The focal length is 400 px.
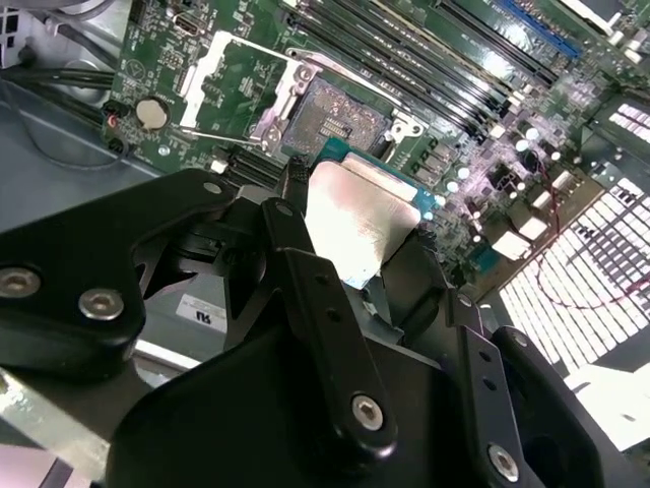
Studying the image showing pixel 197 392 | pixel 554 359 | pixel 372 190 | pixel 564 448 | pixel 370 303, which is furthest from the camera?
pixel 370 303

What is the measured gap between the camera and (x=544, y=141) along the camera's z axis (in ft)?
0.90

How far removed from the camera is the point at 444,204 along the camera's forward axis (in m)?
0.30

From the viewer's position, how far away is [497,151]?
0.28 meters

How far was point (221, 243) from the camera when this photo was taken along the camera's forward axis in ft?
0.34

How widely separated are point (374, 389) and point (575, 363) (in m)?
0.21

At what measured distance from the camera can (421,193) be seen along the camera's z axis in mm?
143

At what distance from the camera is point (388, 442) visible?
0.192 ft

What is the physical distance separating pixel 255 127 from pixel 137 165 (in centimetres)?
9.2

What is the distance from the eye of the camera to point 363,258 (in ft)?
0.52

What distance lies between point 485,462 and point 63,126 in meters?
0.32

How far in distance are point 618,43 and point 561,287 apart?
0.459 ft

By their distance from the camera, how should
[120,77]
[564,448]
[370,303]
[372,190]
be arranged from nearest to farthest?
[564,448] < [372,190] < [120,77] < [370,303]

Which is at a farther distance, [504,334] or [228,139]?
[228,139]

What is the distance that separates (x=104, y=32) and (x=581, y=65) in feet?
0.99

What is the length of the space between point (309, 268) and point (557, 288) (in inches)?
9.06

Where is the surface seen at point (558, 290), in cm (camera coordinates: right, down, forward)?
(15.0, 3.1, 25.5)

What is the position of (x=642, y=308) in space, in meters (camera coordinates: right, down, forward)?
(0.162, 0.034, 0.203)

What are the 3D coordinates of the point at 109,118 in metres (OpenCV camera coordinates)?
(-0.137, -0.079, 0.255)

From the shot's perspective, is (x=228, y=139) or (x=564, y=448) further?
(x=228, y=139)

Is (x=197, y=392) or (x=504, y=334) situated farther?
(x=504, y=334)

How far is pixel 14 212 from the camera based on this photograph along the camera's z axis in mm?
211

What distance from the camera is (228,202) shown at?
10.3 centimetres
